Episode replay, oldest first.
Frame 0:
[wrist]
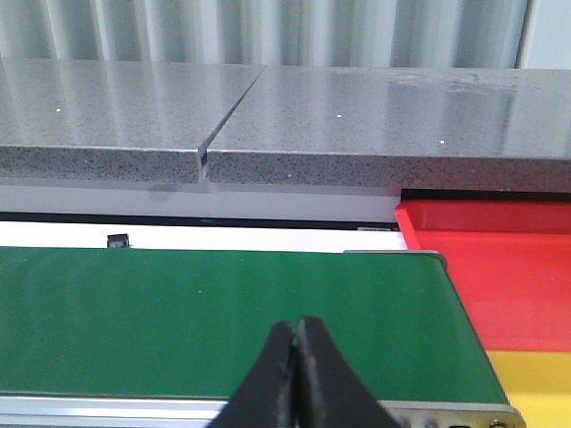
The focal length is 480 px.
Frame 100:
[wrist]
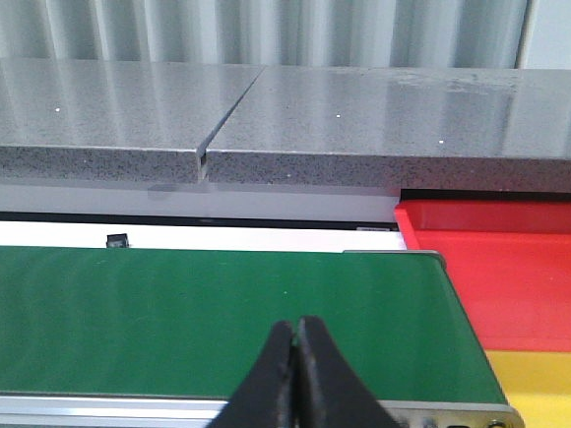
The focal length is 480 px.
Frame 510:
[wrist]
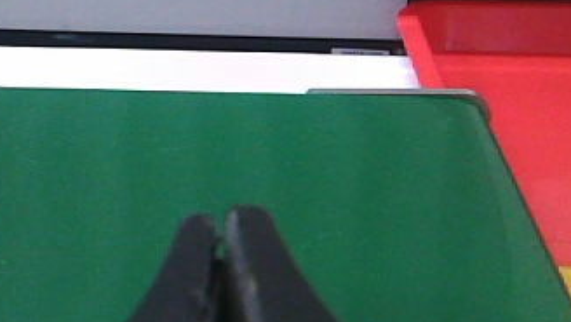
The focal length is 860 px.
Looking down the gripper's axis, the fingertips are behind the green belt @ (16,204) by 0.17 metres.
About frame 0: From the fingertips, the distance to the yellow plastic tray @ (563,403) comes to 0.29 metres.
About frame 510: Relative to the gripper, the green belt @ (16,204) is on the left.
